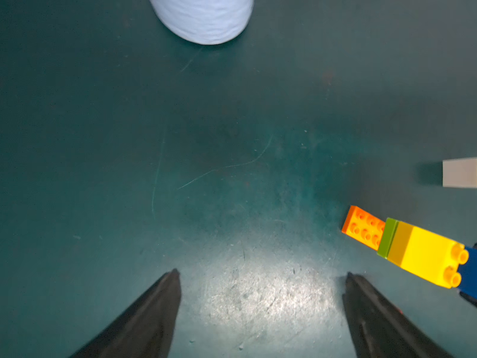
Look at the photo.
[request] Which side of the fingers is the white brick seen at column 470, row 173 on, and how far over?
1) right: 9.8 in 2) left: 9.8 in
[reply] 1) right: 9.8 in
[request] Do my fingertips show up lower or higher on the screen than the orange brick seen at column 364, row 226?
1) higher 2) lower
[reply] 2) lower
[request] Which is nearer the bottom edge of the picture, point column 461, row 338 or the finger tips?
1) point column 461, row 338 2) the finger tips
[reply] 1) point column 461, row 338
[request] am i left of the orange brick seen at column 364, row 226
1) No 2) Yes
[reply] 2) Yes
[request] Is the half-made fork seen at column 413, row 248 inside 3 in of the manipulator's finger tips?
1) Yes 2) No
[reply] 2) No
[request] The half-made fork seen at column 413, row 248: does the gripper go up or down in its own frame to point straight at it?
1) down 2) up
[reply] 1) down
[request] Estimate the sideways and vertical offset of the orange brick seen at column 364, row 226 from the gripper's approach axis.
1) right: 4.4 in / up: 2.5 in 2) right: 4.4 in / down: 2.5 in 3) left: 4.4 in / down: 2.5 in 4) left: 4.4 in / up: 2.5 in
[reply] 2) right: 4.4 in / down: 2.5 in
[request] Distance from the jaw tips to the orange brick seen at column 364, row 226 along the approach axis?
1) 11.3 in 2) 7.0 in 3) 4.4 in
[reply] 3) 4.4 in
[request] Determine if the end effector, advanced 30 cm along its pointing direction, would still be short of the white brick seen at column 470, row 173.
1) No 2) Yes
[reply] 1) No
